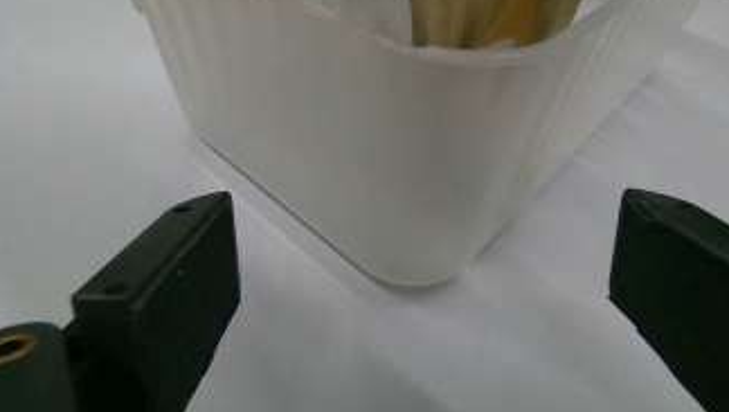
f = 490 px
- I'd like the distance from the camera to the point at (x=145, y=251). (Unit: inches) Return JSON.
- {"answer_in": 3.0}
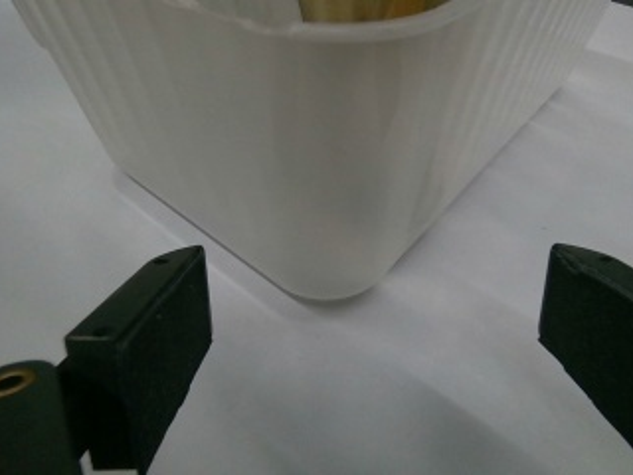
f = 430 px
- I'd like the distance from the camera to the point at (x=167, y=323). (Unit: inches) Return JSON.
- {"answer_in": 2.8}
